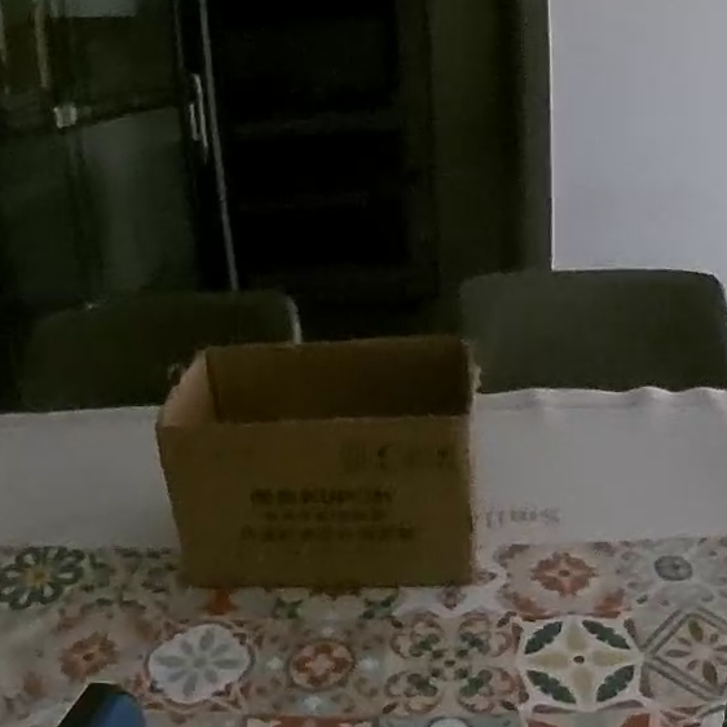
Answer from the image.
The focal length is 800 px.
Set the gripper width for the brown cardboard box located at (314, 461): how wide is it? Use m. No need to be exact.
Roughly 0.23 meters.

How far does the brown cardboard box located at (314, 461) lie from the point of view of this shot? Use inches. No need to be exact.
Roughly 22 inches.

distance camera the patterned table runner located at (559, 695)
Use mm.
Roughly 512 millimeters.

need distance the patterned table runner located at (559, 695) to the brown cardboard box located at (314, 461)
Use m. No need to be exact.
Roughly 0.23 meters.

